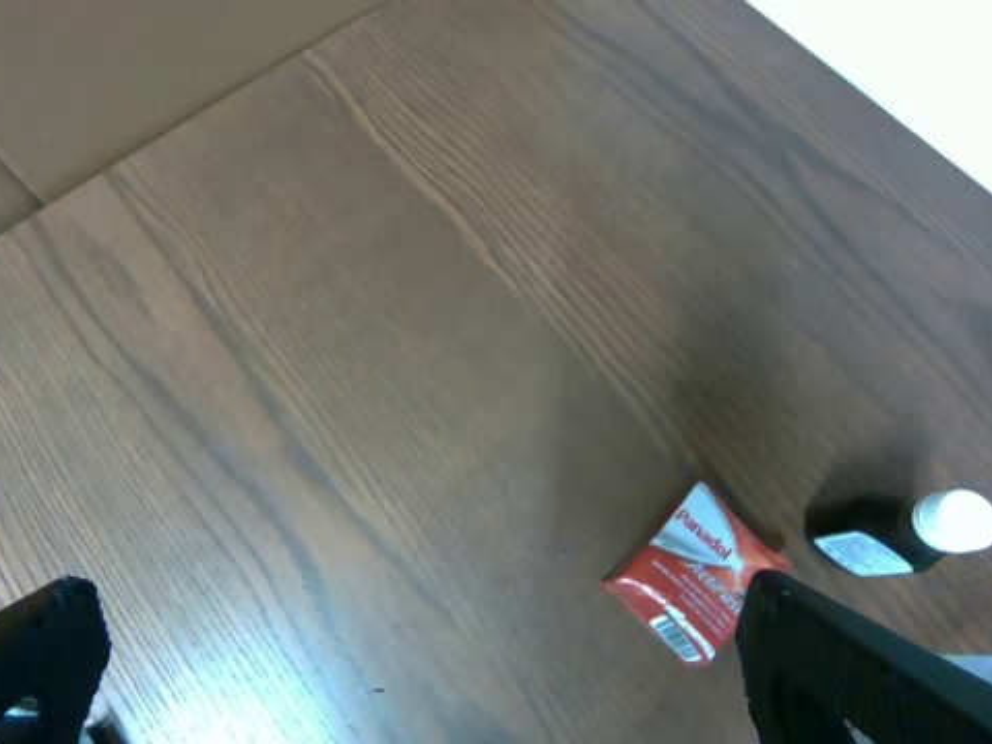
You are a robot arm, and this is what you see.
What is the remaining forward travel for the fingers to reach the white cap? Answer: 19.6 centimeters
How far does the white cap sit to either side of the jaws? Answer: right: 27.3 centimeters
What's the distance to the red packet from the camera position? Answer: 39.5 centimeters
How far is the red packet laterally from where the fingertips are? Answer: right: 16.4 centimeters
